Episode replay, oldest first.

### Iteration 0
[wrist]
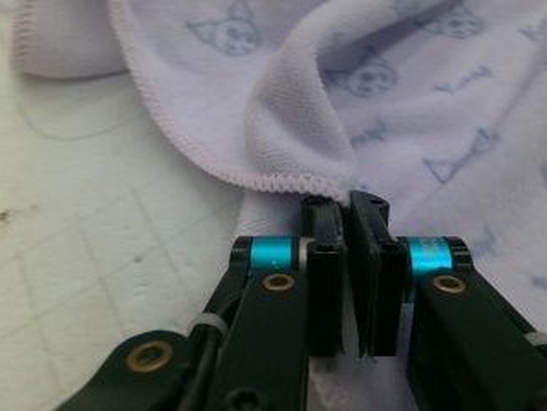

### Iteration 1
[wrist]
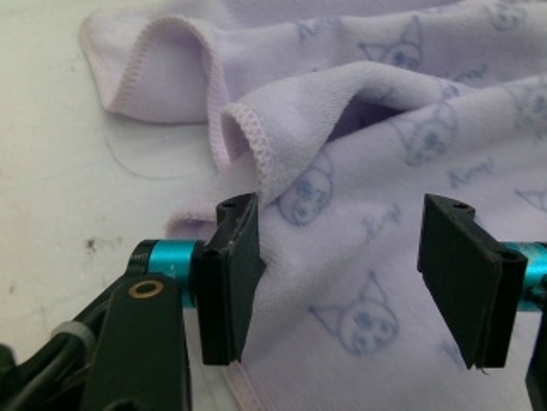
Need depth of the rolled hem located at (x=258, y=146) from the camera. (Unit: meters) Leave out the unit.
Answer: 0.102
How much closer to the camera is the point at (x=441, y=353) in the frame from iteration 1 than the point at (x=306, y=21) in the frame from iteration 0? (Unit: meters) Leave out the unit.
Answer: 0.031
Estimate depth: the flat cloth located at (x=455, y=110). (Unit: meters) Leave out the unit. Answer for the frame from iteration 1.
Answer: 0.120
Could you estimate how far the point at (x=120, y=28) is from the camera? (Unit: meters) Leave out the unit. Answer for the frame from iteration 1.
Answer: 0.230
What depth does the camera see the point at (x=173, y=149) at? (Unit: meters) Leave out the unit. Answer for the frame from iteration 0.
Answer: 0.137
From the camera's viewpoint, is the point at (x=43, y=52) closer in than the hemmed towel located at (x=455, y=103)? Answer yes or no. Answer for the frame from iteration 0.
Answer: no
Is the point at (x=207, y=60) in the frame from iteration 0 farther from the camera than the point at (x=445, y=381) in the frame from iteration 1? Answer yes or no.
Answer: yes
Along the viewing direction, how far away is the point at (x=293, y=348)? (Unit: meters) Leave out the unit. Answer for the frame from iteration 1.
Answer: 0.104
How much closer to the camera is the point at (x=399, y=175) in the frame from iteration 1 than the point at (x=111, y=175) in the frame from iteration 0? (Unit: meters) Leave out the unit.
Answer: 0.025
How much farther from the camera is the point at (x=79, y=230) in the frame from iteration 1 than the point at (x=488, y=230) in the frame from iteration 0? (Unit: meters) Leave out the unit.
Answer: 0.050
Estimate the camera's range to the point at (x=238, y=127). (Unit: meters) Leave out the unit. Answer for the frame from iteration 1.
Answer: 0.111
